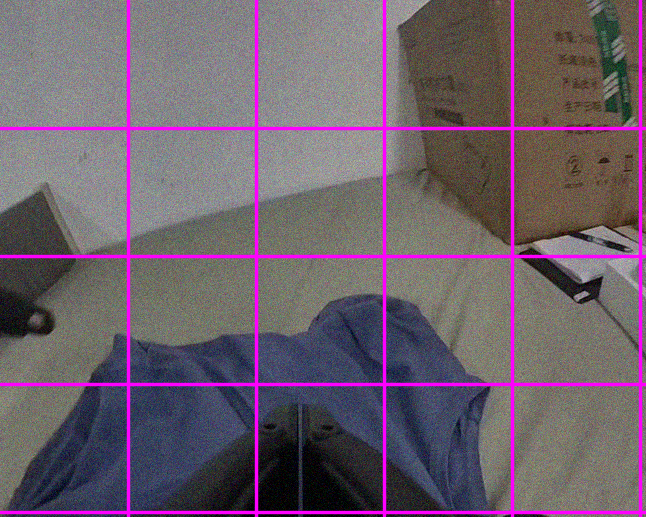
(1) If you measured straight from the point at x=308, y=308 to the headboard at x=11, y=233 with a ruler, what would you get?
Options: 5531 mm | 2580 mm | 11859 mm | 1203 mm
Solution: 1203 mm
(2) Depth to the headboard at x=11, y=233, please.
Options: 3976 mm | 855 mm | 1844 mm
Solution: 855 mm
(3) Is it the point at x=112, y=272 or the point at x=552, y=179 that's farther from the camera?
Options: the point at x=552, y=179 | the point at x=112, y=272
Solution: the point at x=112, y=272
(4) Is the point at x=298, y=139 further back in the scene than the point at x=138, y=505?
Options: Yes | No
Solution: Yes
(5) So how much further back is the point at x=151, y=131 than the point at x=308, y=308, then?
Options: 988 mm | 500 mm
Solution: 500 mm
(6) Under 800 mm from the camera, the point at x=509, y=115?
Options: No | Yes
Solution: Yes
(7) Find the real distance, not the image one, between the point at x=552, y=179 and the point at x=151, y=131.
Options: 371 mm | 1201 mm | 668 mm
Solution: 1201 mm
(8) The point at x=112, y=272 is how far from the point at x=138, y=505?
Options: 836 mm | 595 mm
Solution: 836 mm
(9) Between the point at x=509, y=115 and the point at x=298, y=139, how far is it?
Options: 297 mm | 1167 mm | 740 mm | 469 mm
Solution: 740 mm
